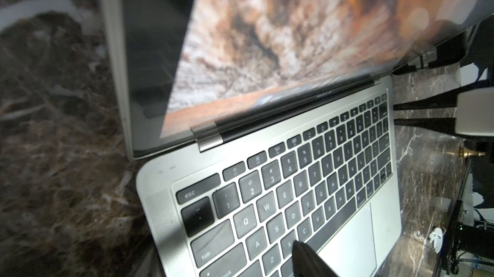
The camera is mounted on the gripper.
To point right at the laptop at pixel <201, 60>, I need to shift 0.3 inches left and 3.3 inches up.
Along the camera's viewing axis, the laptop at pixel <201, 60> is 2.0 inches out.
Measured along the approach axis, the fingertips are short of the keyboard at pixel <287, 195> by 1.8 inches.
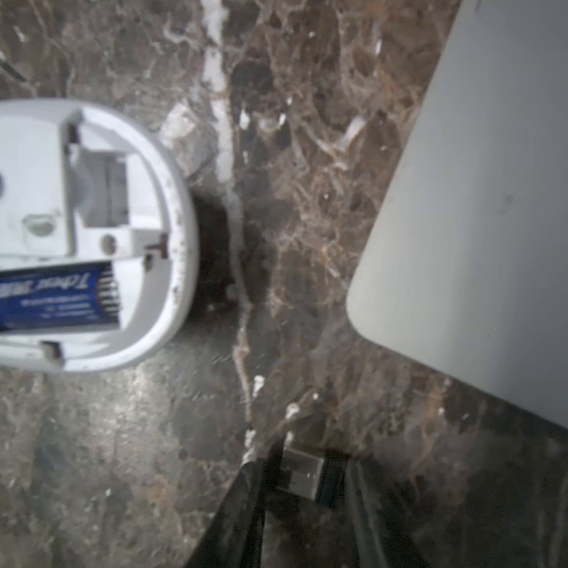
To point right at the silver laptop at pixel <559, 269>, I need to shift 2.7 inches right and 2.1 inches up.
Along the camera's viewing axis, the silver laptop at pixel <559, 269> is 3.4 inches out.
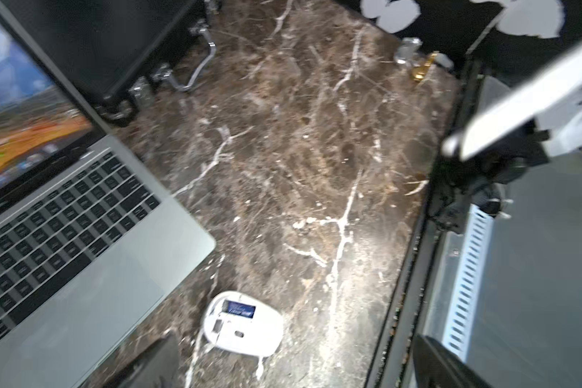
Along the camera's viewing axis, the white wireless mouse at pixel <243, 326> is 11.5 inches out.
